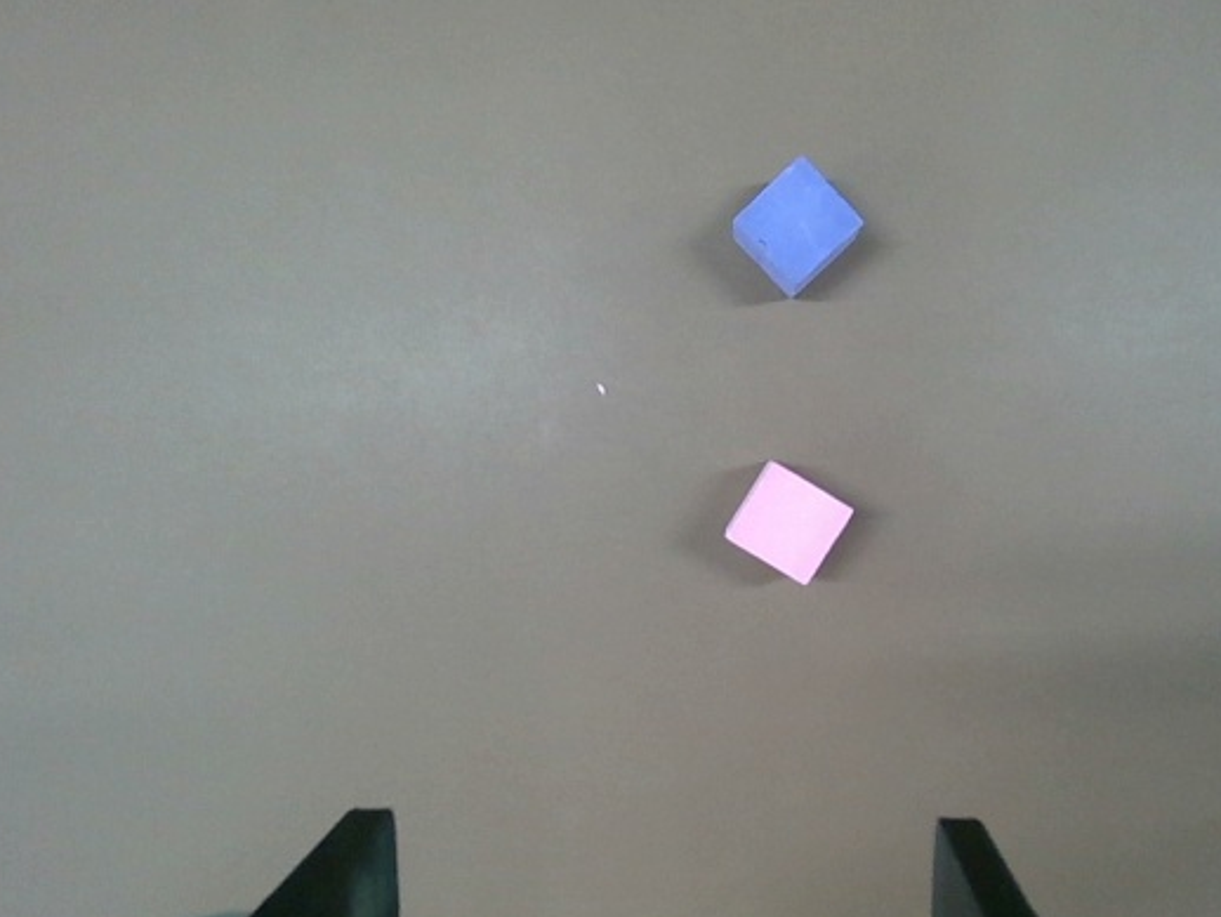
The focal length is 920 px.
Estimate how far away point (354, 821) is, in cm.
14.9
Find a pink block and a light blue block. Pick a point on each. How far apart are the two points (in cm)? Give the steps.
Pink block: at (788, 522), depth ≈ 59.9 cm
Light blue block: at (797, 225), depth ≈ 58.5 cm
Gap in the image plane ≈ 19.0 cm
Depth gap = 59.9 − 58.5 = 1.4 cm
Total distance = √(gap in the image plane² + depth gap²) = √(19.0² + 1.4²) = 19.1 cm
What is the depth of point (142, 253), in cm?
64.6
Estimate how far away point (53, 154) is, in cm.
64.0
